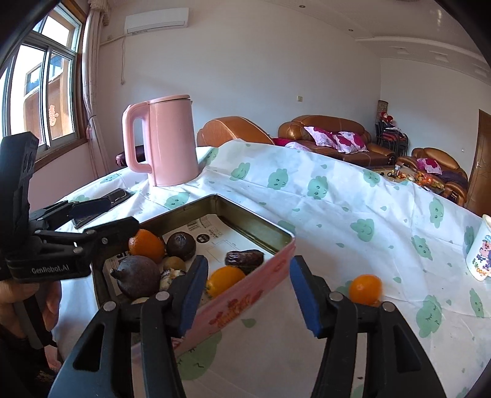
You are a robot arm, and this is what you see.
For the spot at pixel (113, 239) versus the tabletop @ (337, 214), closer to the camera is the spot at pixel (113, 239).
The distance from the camera to the spot at pixel (168, 175) is 417 millimetres.
Looking at the spot at pixel (252, 310) and the spot at pixel (341, 88), the one further back is the spot at pixel (341, 88).
From where the picture was taken, the small tangerine @ (365, 289) is about 147 millimetres away.
In the real scene, the small tangerine @ (365, 289) and the spot at pixel (211, 114) are separated by 2497 millimetres, point to point.
Between the spot at pixel (136, 126) and the spot at pixel (211, 114), the one closer to the camera is the spot at pixel (136, 126).
The z-distance from the camera to the spot at pixel (150, 221) is 219 millimetres.
The 3D distance between the spot at pixel (136, 126) and the tabletop @ (337, 214) comes to 2340 millimetres.
